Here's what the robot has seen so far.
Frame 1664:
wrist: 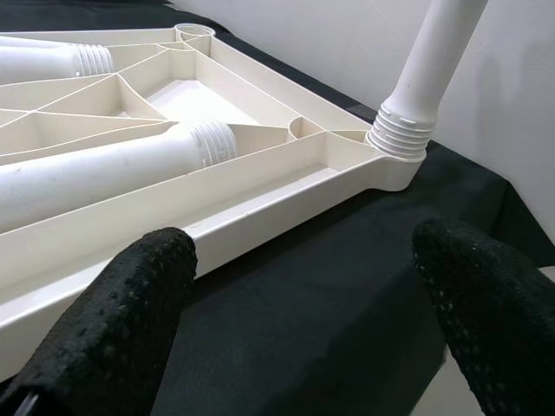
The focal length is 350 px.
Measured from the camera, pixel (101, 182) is 20.1cm away.
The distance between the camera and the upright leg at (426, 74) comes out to 27.6cm.
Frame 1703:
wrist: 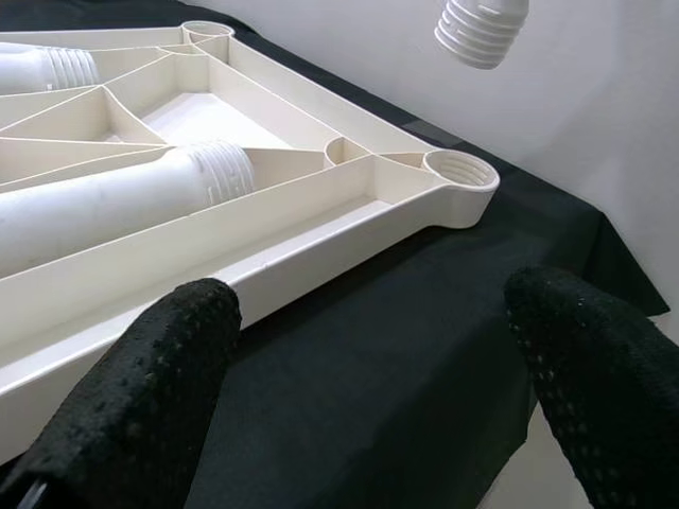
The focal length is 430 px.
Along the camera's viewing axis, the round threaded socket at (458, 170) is 32.2cm out.
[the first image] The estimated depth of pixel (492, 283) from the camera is 6.9cm.
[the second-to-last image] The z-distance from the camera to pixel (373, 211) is 29.0cm.
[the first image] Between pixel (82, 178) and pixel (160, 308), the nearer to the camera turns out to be pixel (160, 308).
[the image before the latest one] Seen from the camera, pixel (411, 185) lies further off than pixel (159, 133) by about 7.2cm.
